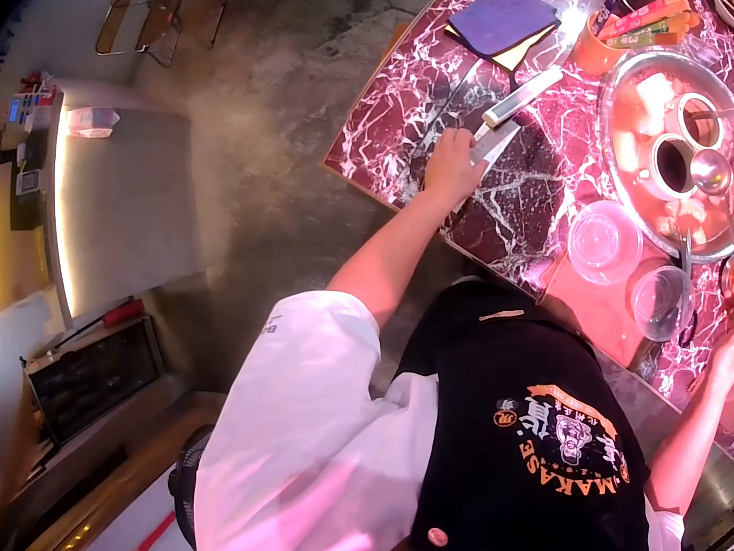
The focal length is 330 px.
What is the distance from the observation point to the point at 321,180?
1.48 metres

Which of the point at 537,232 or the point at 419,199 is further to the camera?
the point at 537,232

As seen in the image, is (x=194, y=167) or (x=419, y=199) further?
(x=194, y=167)

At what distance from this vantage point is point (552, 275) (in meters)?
0.51

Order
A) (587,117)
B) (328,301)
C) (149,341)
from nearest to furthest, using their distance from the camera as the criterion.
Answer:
(328,301) → (587,117) → (149,341)

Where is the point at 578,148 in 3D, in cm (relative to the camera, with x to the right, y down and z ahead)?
(35.3, -23.1, 45.5)

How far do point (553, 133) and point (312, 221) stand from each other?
1.21 metres

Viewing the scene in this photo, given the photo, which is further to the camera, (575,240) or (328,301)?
(575,240)

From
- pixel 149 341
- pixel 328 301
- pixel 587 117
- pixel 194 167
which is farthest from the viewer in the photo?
pixel 149 341

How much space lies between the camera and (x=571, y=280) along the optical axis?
0.50 meters

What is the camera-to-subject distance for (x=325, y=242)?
1.53m

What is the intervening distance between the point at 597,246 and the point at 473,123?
0.31m

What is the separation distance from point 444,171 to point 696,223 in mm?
546

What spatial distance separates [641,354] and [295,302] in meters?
0.62

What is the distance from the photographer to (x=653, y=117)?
1.335 feet

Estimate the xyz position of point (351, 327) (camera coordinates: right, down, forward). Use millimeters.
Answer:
(-17, 54, 343)

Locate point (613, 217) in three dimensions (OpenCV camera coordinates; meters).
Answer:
(0.420, -0.111, 0.447)

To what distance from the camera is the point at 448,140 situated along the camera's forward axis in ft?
1.58

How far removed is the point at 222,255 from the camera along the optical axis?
1.74 m

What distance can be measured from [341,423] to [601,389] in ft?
0.99

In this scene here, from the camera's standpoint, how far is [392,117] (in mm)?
561

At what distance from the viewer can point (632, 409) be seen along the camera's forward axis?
3.606ft

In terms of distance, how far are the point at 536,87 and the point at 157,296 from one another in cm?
256.7
